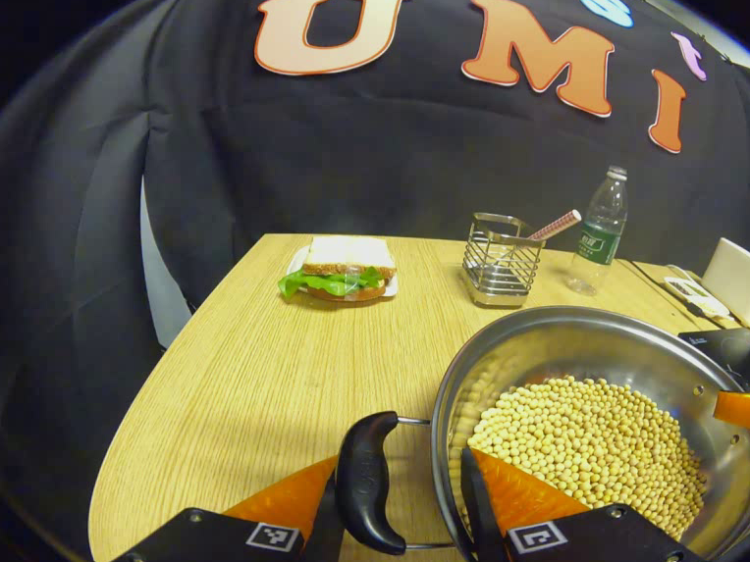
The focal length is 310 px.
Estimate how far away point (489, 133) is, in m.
0.539
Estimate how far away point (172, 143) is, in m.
0.437
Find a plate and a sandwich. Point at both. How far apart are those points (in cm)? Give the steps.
Plate: at (389, 294), depth ≈ 36.9 cm
Sandwich: at (346, 273), depth ≈ 34.1 cm
Offset in the image plane ≈ 5.4 cm
Depth offset = 36.9 - 34.1 = 2.8 cm
Straight-line distance = √(offset in the image plane² + depth offset²) = √(5.4² + 2.8²) = 6.1 cm
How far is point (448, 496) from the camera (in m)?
0.099
